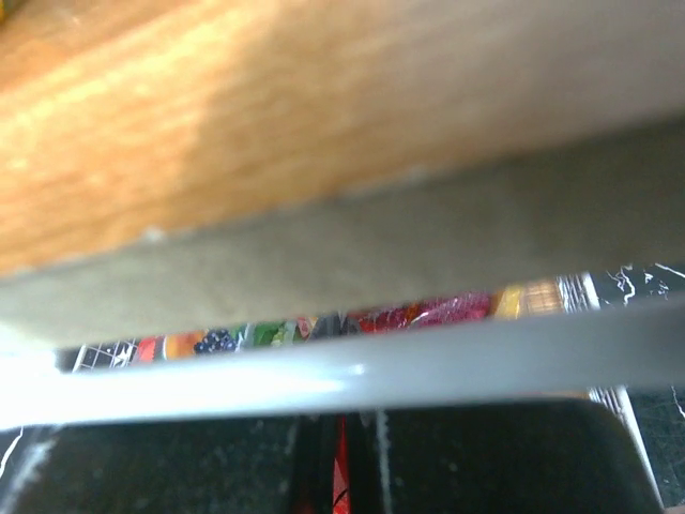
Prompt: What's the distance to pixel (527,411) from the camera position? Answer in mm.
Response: 33 mm

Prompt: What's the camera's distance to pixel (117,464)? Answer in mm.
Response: 31 mm

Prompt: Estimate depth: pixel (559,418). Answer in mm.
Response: 33 mm

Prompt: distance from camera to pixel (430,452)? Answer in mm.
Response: 35 mm

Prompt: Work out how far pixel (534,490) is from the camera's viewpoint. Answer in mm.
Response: 30 mm

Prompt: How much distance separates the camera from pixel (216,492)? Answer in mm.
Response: 35 mm

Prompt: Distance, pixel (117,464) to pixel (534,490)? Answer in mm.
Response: 31 mm

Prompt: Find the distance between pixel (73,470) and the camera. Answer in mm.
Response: 31 mm

